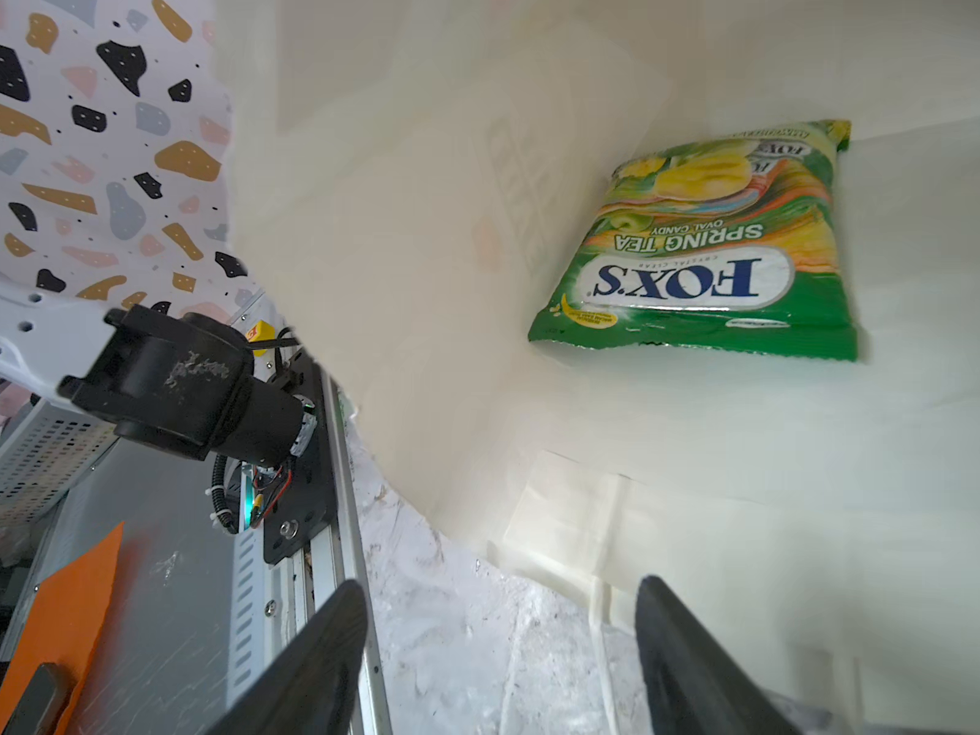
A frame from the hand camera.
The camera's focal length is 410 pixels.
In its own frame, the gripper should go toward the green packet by 10.2 cm right and 3.7 cm up.
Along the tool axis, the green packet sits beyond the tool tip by 13.9 cm.
